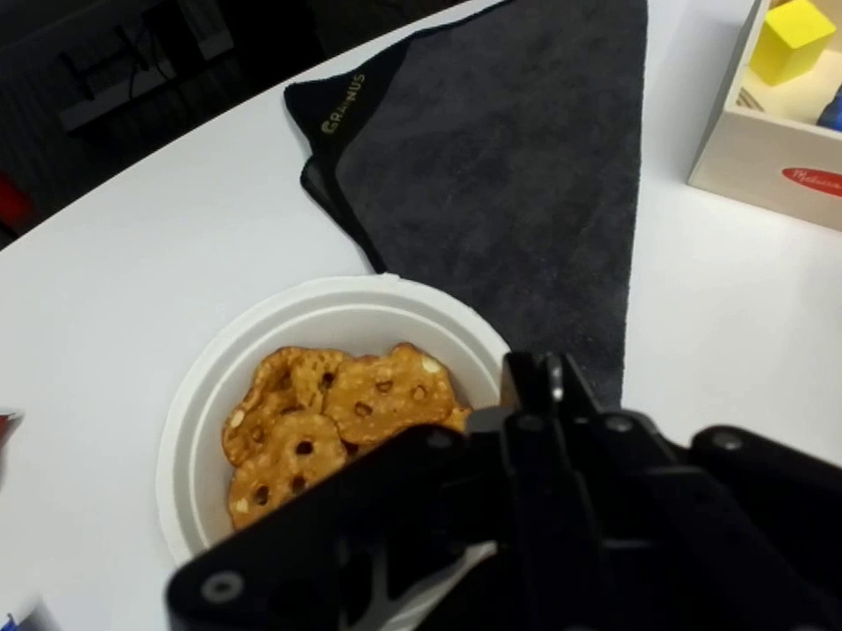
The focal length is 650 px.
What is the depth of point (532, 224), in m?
0.356
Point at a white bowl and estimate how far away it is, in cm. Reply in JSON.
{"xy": [360, 314], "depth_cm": 29.7}
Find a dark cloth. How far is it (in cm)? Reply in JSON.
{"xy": [470, 171], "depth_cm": 37.2}
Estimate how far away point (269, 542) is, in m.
0.093
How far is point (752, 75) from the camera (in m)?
0.393
